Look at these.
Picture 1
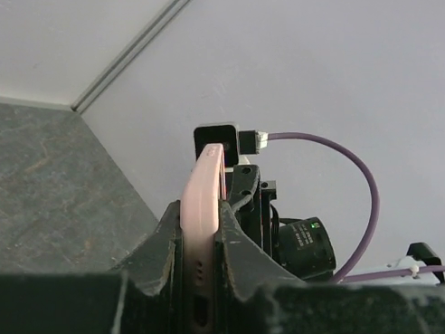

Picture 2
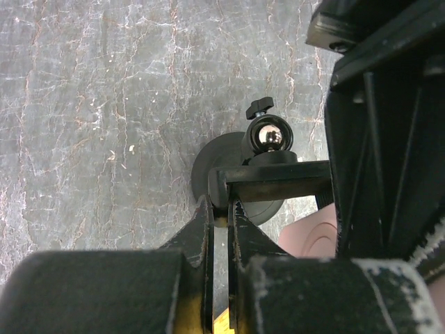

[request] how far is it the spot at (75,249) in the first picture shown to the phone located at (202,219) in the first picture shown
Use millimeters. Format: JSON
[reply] {"result_mm": 538}
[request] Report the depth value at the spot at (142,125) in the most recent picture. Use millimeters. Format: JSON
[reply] {"result_mm": 329}
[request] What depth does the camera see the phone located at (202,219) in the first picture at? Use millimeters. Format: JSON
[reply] {"result_mm": 110}
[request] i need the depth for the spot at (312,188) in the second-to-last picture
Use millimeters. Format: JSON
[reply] {"result_mm": 816}
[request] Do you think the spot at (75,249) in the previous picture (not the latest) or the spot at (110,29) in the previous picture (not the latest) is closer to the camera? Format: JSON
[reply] {"result": "spot at (75,249) in the previous picture (not the latest)"}
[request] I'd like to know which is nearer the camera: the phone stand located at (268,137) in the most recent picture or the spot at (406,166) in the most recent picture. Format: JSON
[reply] {"result": "spot at (406,166) in the most recent picture"}
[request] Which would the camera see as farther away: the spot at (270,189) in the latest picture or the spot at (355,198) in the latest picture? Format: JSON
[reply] {"result": "spot at (270,189) in the latest picture"}
